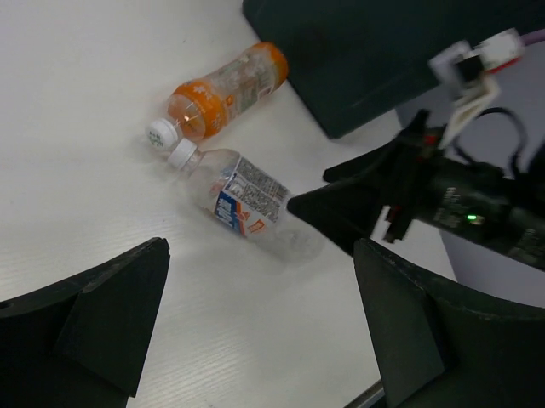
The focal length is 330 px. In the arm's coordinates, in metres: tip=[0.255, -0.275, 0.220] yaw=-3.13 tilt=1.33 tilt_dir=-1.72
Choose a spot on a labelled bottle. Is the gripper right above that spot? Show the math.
Labelled bottle: pixel (205, 104)
Going straight down, the gripper lands at: (142, 298)
Gap right in the image ≈ 0.019 m
Gap up in the image ≈ 0.189 m
Image right, in the arm's axes = (cos(yaw), sin(yaw)) = (cos(-3.13), sin(-3.13)) = (-1.000, -0.012)
Image up, in the arm's axes = (-sin(yaw), cos(yaw)) = (0.012, -1.000)
Move = gap right × image right + gap up × image up = 0.019 × (-1.000, -0.012) + 0.189 × (0.012, -1.000) = (-0.017, -0.189) m
Target = tip + move = (0.255, -0.275) + (-0.017, -0.189) = (0.238, -0.464) m
Length of the move = √((-0.017)² + (-0.189)²) = 0.190 m
Lined up (within 0.02 m)? 0.190 ≥ 0.02, so no
